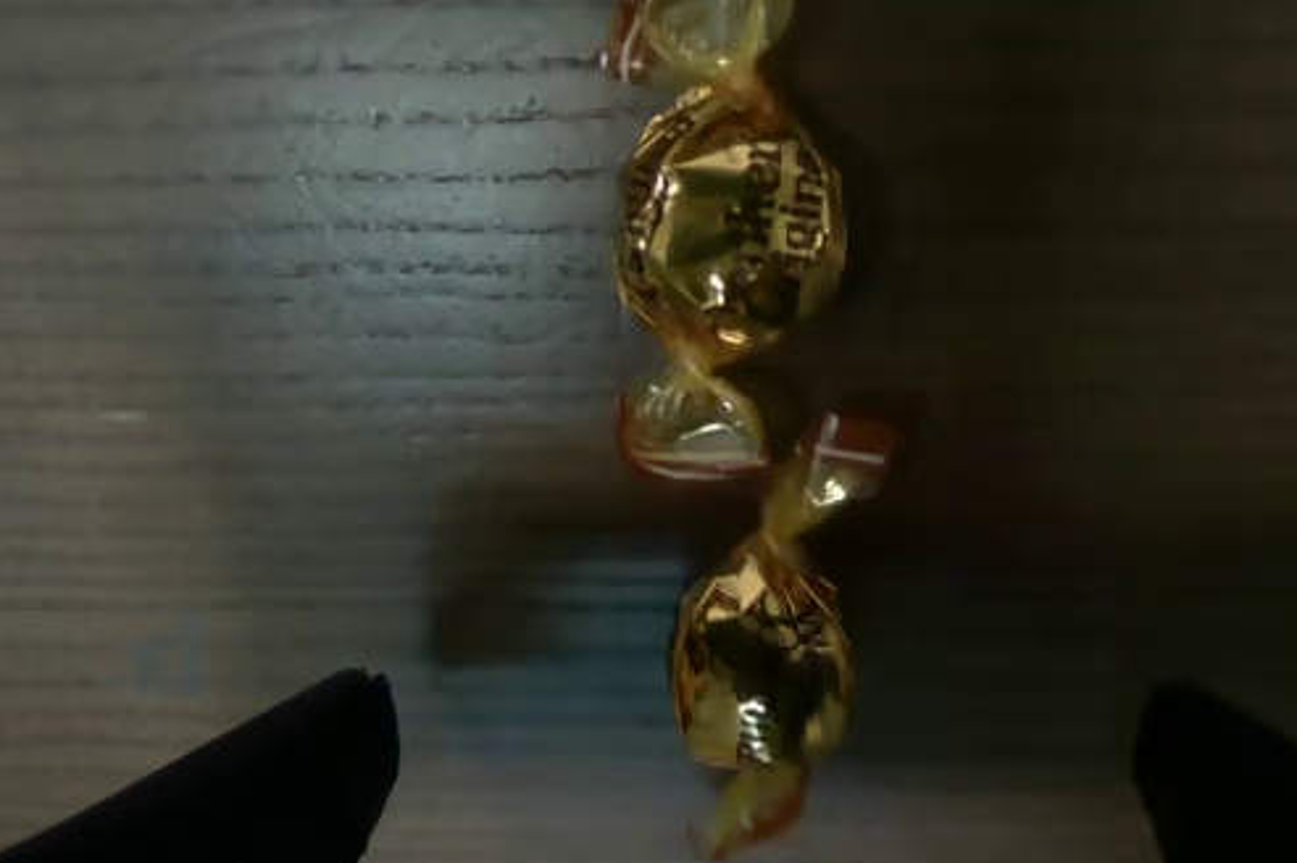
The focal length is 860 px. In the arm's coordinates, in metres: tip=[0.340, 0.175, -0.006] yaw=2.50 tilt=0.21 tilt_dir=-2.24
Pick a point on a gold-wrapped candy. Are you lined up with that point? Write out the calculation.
Gold-wrapped candy: at (764, 661)
Going straight down, the gripper lands at: (776, 680)
Error right in the picture ≈ -0.001 m
Error up in the picture ≈ 0.005 m
Picture right, in the arm's axes = (cos(yaw), sin(yaw)) = (cos(2.50), sin(2.50)) = (-0.801, 0.598)
Picture up, in the arm's axes = (-sin(yaw), cos(yaw)) = (-0.598, -0.801)
Move = error right * picture right + error up * picture up = -0.001 * (-0.801, 0.598) + 0.005 * (-0.598, -0.801) = (-0.002, -0.005) m
New position = tip + move = (0.340, 0.175) + (-0.002, -0.005) = (0.338, 0.170) m
Distance to move = sqrt((-0.002)^2 + (-0.005)^2) = 0.005 m
Lined up (within 0.02 m)? 0.005 < 0.02, so yes
